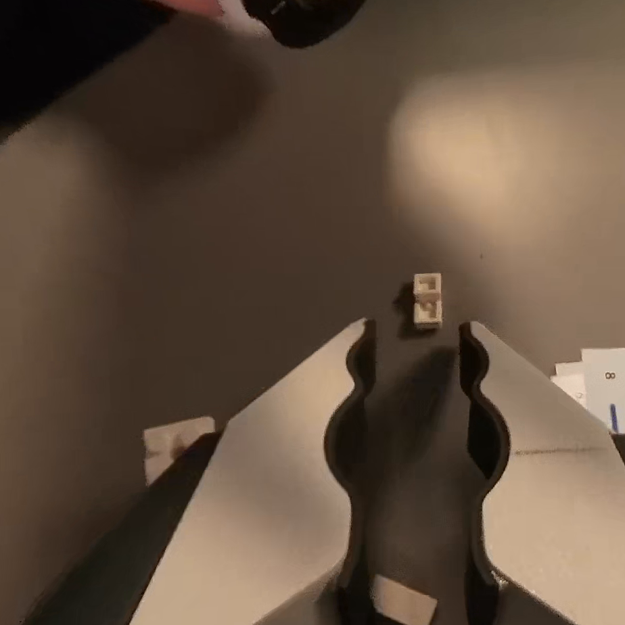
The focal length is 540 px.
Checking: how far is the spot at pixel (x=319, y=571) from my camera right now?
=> 6.9 centimetres
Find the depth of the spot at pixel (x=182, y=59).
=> 22.5 centimetres
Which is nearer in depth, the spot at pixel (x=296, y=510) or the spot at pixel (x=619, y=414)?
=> the spot at pixel (x=296, y=510)
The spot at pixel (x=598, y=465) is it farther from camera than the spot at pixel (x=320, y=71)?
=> no
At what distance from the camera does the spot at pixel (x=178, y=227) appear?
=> 19.6 centimetres
